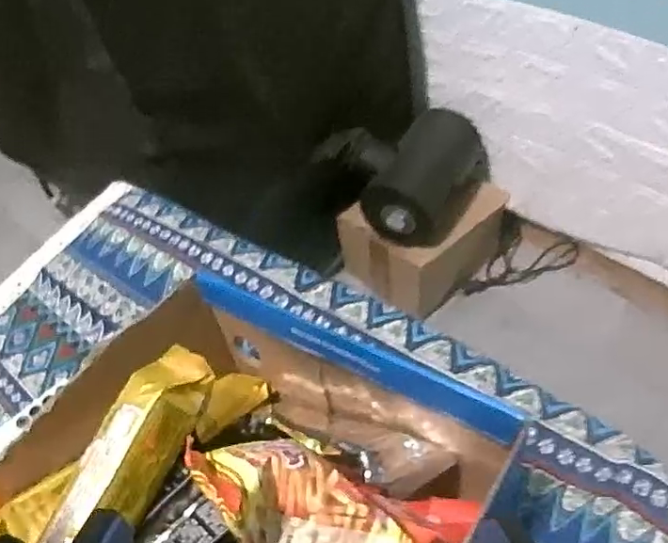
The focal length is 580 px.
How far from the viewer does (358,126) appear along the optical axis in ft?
2.81

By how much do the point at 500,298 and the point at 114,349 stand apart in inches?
27.80

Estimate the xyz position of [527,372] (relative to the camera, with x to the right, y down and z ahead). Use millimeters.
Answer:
(286, 140, 814)

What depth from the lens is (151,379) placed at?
28.1 centimetres

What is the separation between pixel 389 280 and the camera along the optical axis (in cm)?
89.4

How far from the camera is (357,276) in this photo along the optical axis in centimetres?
95.3

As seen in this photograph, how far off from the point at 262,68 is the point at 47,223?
87.0cm

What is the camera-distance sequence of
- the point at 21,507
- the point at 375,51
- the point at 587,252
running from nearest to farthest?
1. the point at 21,507
2. the point at 375,51
3. the point at 587,252

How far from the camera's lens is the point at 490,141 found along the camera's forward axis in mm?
913

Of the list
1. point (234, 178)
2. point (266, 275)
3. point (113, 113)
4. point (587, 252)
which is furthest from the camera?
point (587, 252)

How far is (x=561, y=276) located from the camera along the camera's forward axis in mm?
916

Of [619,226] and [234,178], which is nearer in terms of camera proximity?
[234,178]

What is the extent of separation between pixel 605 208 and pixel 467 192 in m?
0.22

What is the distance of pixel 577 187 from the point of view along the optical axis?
0.85m

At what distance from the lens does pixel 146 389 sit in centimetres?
27.4

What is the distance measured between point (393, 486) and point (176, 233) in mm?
334

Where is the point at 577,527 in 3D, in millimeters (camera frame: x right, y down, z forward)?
(143, 140, 289)

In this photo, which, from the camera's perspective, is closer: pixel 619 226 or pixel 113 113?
pixel 113 113

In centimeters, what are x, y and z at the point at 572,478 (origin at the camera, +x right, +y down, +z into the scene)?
(14.8, 12.0, 31.7)

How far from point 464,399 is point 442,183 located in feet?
2.01

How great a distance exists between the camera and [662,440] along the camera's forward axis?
0.70 metres

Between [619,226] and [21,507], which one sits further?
[619,226]

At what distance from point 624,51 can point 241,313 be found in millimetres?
621
